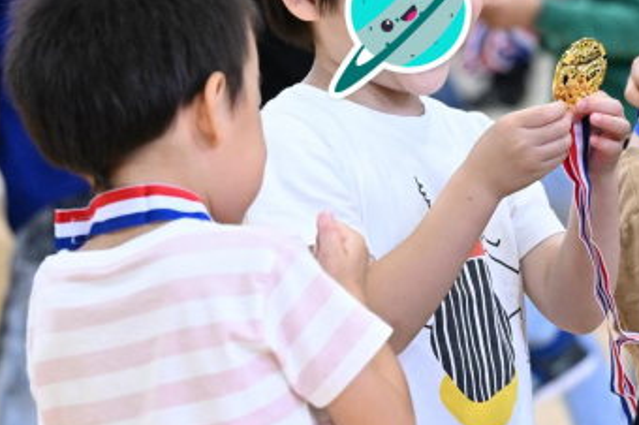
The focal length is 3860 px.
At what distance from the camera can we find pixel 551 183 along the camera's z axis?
680 centimetres

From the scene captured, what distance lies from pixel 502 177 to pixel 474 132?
59 cm

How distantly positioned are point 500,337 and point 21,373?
285 cm

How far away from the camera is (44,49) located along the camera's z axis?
9.92ft

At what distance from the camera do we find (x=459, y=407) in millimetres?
3431

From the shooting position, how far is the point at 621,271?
382 centimetres

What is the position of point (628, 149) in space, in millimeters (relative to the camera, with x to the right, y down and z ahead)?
(323, -66, 4026)

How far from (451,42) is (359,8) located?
129 millimetres

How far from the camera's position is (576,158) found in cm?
325

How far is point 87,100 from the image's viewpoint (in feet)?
9.80

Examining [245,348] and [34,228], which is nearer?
[245,348]

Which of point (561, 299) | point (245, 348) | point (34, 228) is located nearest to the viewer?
point (245, 348)

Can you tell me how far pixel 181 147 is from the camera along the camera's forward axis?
9.96 ft

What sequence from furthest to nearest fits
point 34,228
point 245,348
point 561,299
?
1. point 34,228
2. point 561,299
3. point 245,348

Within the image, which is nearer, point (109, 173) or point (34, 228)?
point (109, 173)

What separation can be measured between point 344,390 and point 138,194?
224mm

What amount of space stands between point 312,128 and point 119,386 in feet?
1.68

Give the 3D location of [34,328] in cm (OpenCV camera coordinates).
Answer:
(-23, 9, 307)

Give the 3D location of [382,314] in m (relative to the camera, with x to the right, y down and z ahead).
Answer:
(0.05, 0.08, 3.16)

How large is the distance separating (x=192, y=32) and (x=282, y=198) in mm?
355

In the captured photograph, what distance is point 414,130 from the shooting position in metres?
3.51

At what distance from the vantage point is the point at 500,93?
15344mm
